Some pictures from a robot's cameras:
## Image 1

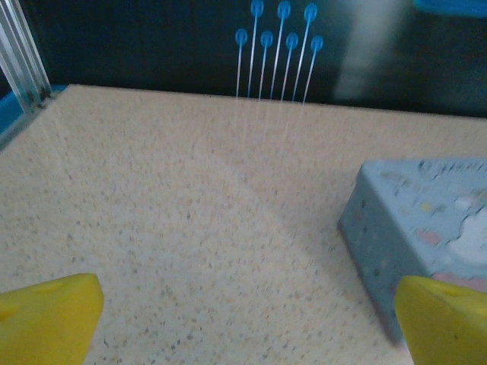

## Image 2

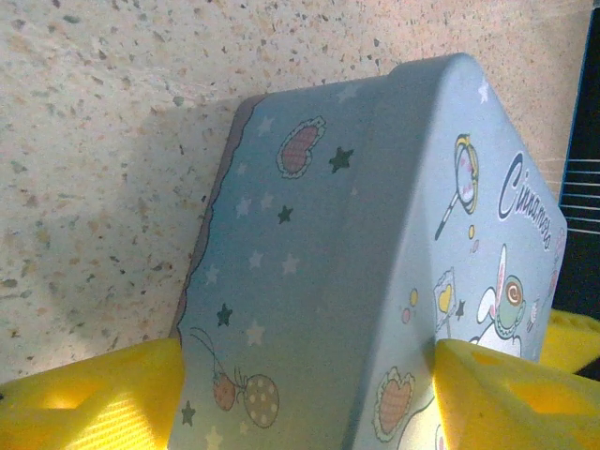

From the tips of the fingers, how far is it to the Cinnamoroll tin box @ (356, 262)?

About 3.3 cm

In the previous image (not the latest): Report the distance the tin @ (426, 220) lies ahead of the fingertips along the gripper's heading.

About 10.1 cm

